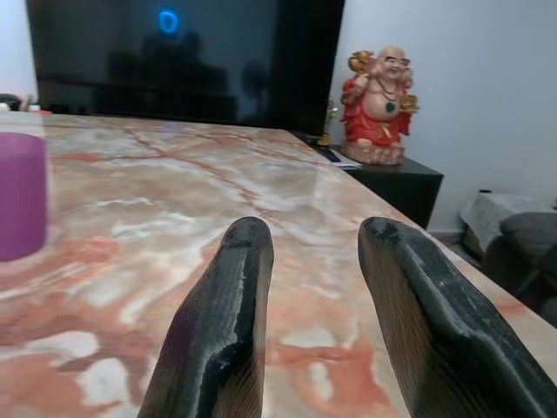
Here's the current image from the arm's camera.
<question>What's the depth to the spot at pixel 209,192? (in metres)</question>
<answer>About 0.437 m</answer>
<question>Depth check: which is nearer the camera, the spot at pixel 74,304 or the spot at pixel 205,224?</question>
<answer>The spot at pixel 74,304</answer>
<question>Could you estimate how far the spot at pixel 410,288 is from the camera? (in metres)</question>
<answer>About 0.066 m</answer>
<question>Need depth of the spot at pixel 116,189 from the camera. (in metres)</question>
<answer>About 0.410 m</answer>
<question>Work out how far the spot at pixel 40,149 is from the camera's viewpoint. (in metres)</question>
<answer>About 0.254 m</answer>
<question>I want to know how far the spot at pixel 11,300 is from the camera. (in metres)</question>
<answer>About 0.223 m</answer>
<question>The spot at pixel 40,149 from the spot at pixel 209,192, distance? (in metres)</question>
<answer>About 0.205 m</answer>
